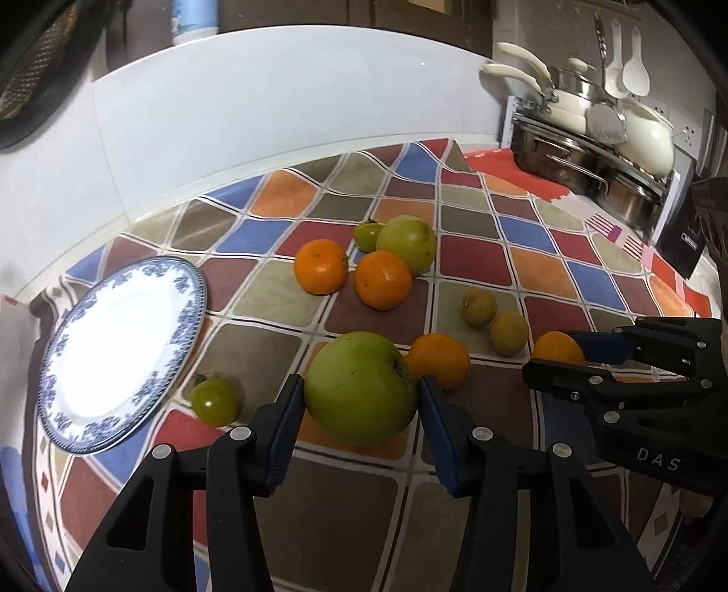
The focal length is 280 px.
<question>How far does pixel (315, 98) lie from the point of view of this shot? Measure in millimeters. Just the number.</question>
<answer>289</answer>
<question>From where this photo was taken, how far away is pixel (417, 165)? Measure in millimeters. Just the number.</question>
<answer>391</answer>
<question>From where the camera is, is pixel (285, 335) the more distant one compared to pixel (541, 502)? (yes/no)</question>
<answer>yes</answer>
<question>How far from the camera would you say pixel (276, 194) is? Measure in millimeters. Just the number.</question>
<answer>312</answer>
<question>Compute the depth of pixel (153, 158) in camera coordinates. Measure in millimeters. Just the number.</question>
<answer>223</answer>
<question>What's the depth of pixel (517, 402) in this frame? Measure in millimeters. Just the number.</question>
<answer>144</answer>
